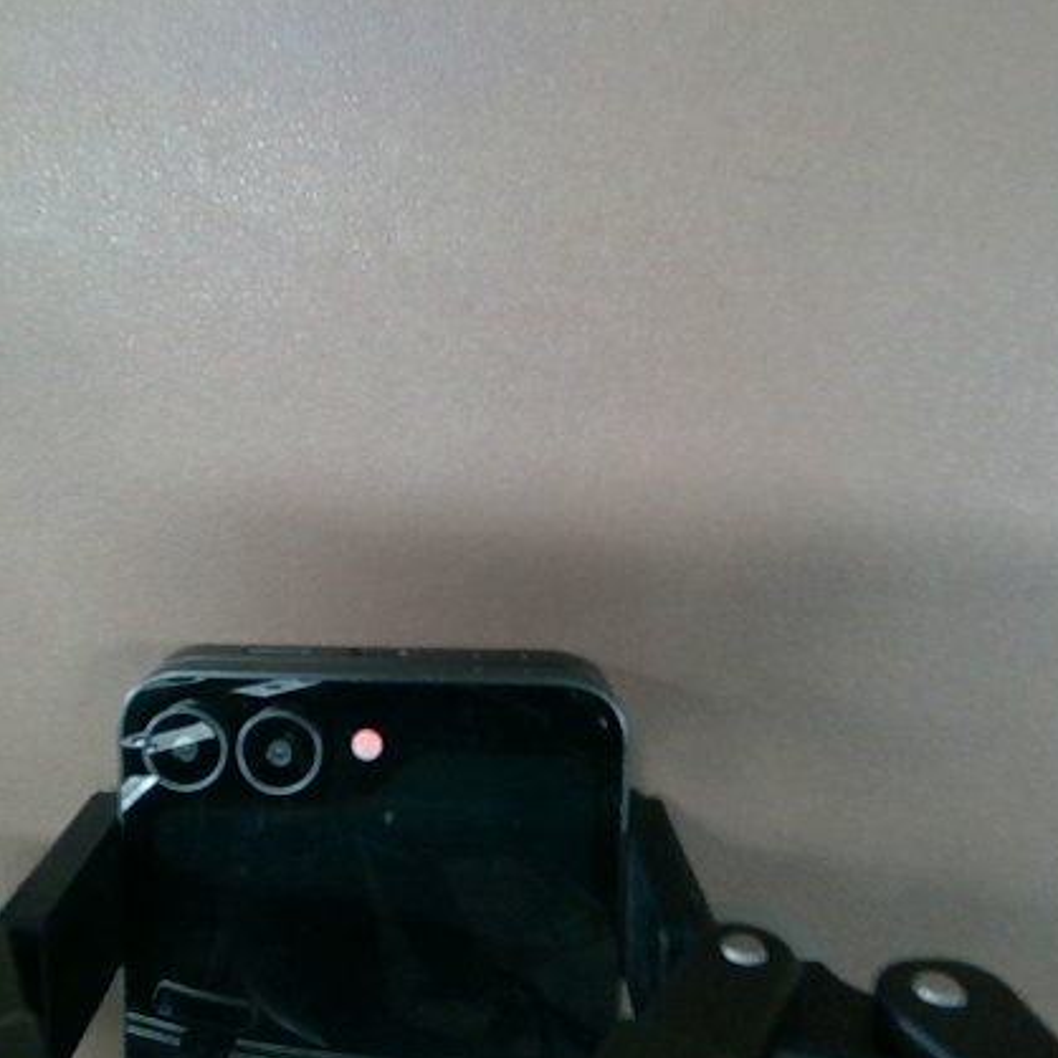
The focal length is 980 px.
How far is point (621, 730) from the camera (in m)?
0.135
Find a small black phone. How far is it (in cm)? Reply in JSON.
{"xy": [373, 836], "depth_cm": 13.6}
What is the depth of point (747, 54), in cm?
14.1
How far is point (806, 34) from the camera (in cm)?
14.0
